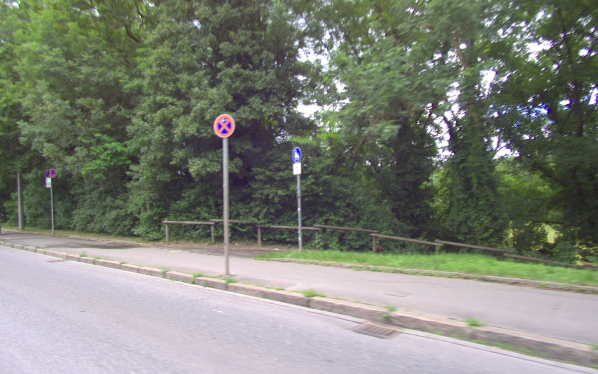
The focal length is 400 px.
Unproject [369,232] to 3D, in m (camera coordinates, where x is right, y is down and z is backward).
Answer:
(2.44, 1.53, -14.01)

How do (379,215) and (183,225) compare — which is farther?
(379,215)

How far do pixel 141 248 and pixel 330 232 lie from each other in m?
6.73

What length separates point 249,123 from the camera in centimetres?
1294

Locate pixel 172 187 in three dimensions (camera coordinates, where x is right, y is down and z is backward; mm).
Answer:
(-4905, 34, -15194)

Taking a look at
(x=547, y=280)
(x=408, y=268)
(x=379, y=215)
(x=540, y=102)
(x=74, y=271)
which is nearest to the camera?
(x=547, y=280)

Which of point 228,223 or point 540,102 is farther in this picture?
point 540,102

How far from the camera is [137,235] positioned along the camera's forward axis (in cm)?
1421

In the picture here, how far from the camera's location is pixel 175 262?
10.4 m

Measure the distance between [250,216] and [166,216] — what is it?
3266 millimetres

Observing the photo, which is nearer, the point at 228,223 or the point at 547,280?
the point at 547,280

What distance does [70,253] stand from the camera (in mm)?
13197

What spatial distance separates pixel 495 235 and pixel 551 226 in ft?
43.7

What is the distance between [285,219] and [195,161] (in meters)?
3.81

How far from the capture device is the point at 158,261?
419 inches

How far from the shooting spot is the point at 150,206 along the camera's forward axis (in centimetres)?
1408

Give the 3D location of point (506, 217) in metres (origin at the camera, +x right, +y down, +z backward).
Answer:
(7.04, 1.01, -13.87)

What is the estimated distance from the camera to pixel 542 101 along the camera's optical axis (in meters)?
22.0

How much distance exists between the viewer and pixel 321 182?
45.7 feet

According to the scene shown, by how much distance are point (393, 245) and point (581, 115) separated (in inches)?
511

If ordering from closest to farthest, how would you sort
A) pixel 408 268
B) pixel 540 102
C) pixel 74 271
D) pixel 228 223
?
pixel 408 268
pixel 74 271
pixel 228 223
pixel 540 102

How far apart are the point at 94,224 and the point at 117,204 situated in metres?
2.67

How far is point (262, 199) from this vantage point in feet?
45.2
